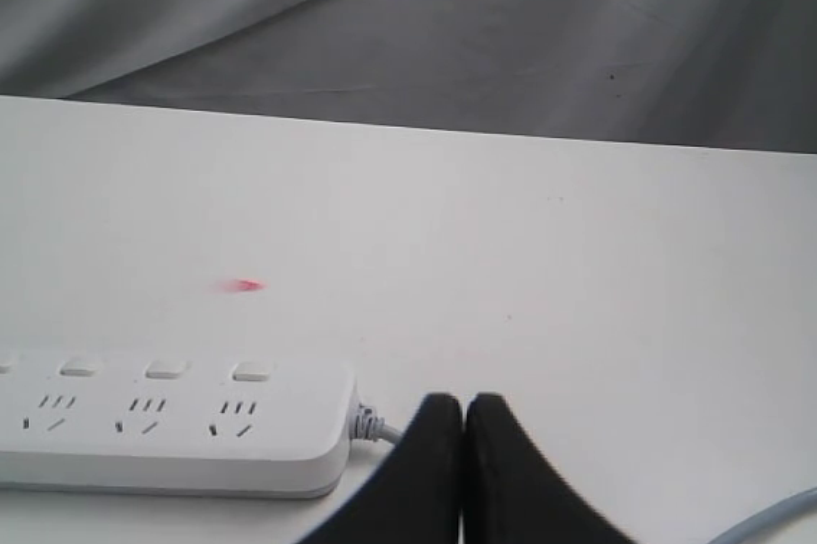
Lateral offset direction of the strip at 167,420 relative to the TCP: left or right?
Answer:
Left.
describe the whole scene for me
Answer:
A white power strip sits at the lower left of a white surface, with its cord running off behind the dark gripper fingers. There's a smeared red mark above the strip and a grey cable at the lower right corner. A wrinkled grey backdrop hangs behind, and most of the surface is clear.
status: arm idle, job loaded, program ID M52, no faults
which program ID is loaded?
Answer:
The loaded program ID is M52.
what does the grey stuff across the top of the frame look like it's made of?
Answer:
It looks like fabric or a similar soft sheet, with visible folds.
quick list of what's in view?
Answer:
power strip, grey cable, white tabletop, red mark, grey backdrop, dark gripper fingers
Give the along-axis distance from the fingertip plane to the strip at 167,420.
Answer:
Approx. 17.8 cm.
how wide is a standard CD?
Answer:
about 12 cm across
